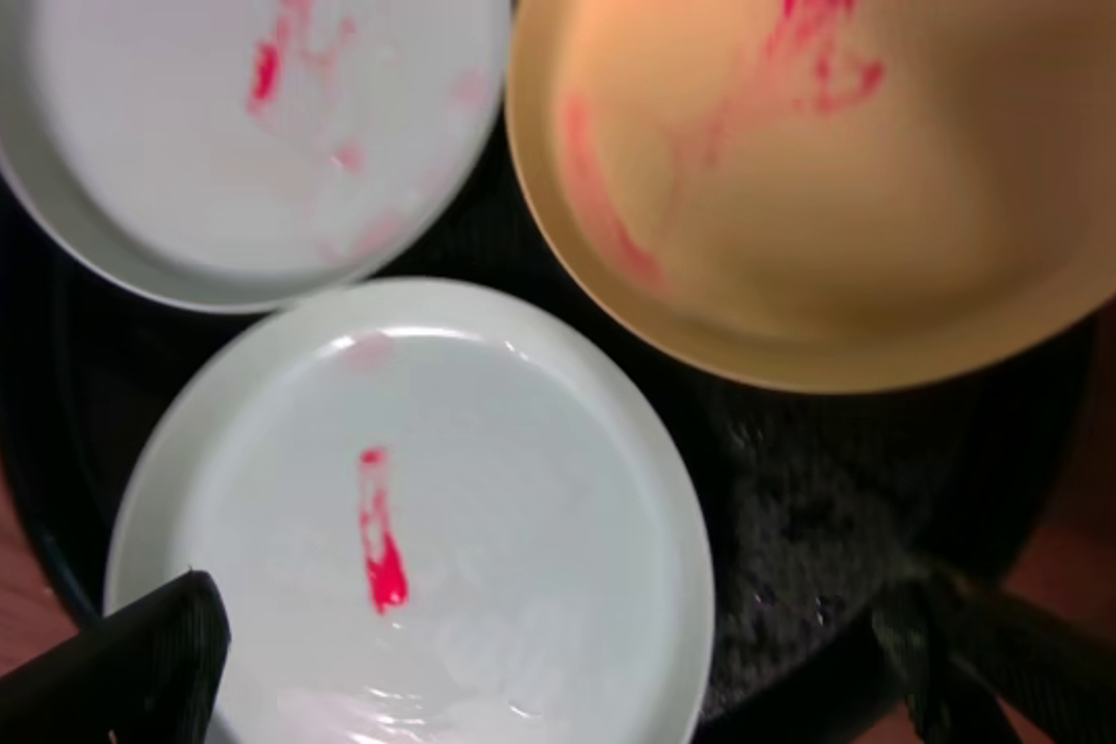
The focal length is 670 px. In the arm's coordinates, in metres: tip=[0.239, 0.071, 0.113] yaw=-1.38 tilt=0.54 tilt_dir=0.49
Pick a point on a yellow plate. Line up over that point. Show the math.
Yellow plate: pixel (852, 187)
Going straight down, the gripper lands at: (602, 515)
Error right in the image ≈ 0.075 m
Error up in the image ≈ 0.098 m
Image right, in the arm's axes = (cos(yaw), sin(yaw)) = (cos(-1.38), sin(-1.38)) = (0.190, -0.982)
Image up, in the arm's axes = (-sin(yaw), cos(yaw)) = (0.982, 0.190)
Move = error right · image right + error up · image up = 0.075 · (0.190, -0.982) + 0.098 · (0.982, 0.190) = (0.110, -0.055) m
New position = tip + move = (0.239, 0.071) + (0.110, -0.055) = (0.349, 0.016) m
Distance to move = √(0.110² + (-0.055)²) = 0.123 m
Lined up before the move (within 0.02 m)? 0.123 ≥ 0.02, so no
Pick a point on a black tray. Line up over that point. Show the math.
Black tray: pixel (842, 482)
Going straight down, the gripper lands at: (602, 515)
Error right in the image ≈ 0.071 m
Error up in the image ≈ 0.011 m
Image right, in the arm's axes = (cos(yaw), sin(yaw)) = (cos(-1.38), sin(-1.38)) = (0.190, -0.982)
Image up, in the arm's axes = (-sin(yaw), cos(yaw)) = (0.982, 0.190)
Move = error right · image right + error up · image up = 0.071 · (0.190, -0.982) + 0.011 · (0.982, 0.190) = (0.024, -0.068) m
New position = tip + move = (0.239, 0.071) + (0.024, -0.068) = (0.263, 0.003) m
Distance to move = √(0.024² + (-0.068)²) = 0.072 m
Lined up before the move (within 0.02 m)? 0.072 ≥ 0.02, so no
